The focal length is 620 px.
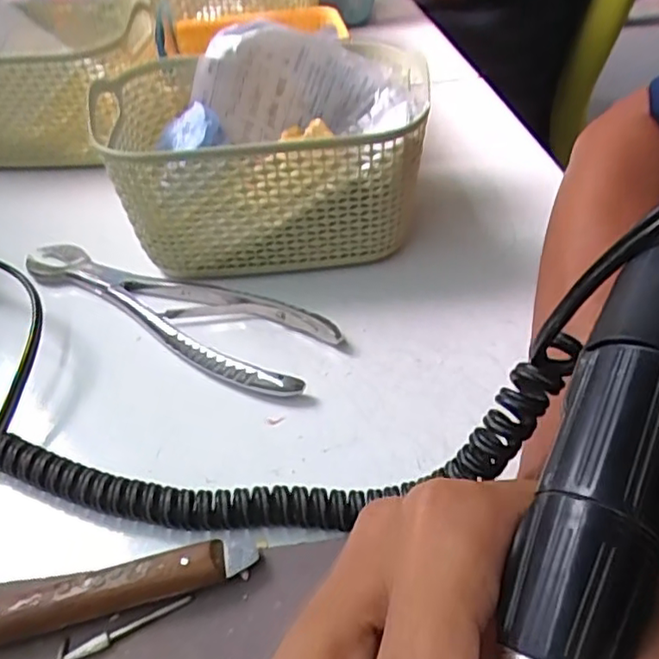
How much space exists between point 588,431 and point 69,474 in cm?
20.1

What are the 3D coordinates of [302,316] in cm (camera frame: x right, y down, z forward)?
(-1.4, -0.6, 31.3)

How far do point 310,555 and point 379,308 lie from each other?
139 millimetres

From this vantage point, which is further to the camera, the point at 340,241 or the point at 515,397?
the point at 340,241

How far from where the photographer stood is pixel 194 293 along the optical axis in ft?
1.10

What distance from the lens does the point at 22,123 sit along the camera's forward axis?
0.42m

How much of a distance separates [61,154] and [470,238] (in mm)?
287

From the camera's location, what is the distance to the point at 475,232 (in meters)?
0.36

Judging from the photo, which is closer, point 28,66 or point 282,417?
point 282,417

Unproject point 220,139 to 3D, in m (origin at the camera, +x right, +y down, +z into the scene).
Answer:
(-0.061, -0.105, 0.346)

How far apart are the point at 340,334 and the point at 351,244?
5.8 cm

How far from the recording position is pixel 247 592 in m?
0.22

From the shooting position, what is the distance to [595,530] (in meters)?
0.12

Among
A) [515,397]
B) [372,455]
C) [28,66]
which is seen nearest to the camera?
[515,397]

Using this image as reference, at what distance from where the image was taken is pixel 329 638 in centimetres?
13.1

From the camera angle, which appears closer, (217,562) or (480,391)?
(217,562)

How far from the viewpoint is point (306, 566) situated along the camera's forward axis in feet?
0.75

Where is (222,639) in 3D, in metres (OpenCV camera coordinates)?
(-0.036, 0.105, 0.212)

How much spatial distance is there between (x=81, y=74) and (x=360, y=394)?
10.77 inches

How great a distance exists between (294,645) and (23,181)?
0.40 m

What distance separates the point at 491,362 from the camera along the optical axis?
0.976 ft

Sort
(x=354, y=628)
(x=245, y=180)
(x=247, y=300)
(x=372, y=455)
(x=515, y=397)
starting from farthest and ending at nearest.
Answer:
(x=247, y=300) > (x=245, y=180) > (x=372, y=455) > (x=515, y=397) > (x=354, y=628)

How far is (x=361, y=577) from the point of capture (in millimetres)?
143
